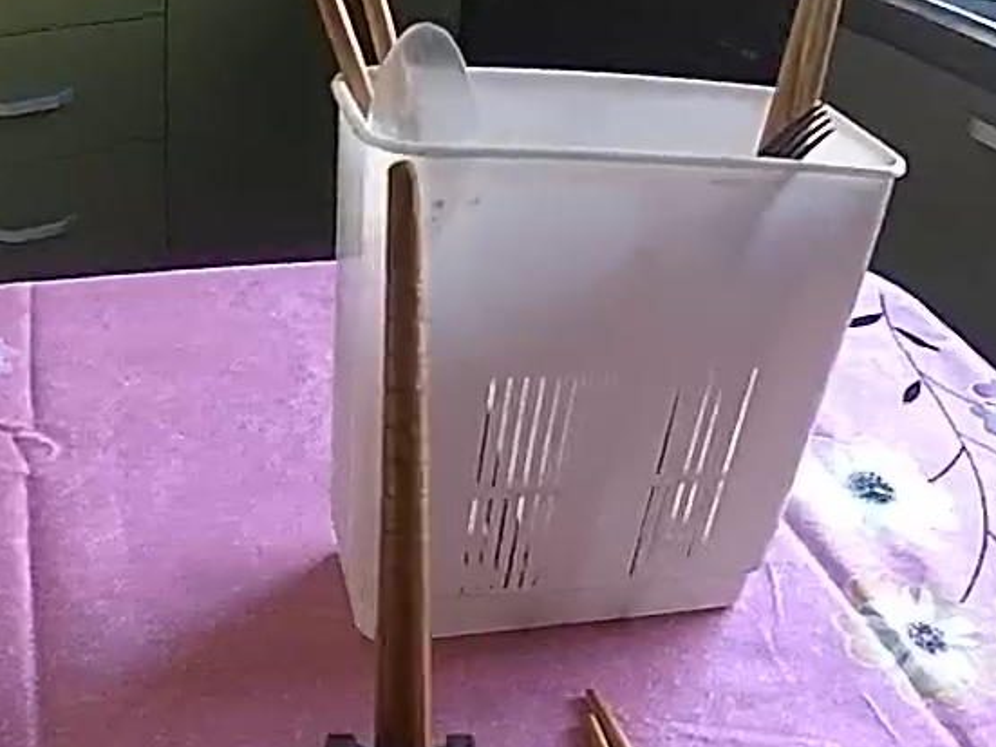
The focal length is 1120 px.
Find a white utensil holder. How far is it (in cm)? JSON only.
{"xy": [638, 290], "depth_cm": 26.6}
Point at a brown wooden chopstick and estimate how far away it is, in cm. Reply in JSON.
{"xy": [358, 78], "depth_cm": 26.2}
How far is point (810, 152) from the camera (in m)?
0.294
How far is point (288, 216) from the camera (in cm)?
198.0
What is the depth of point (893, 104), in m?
0.977
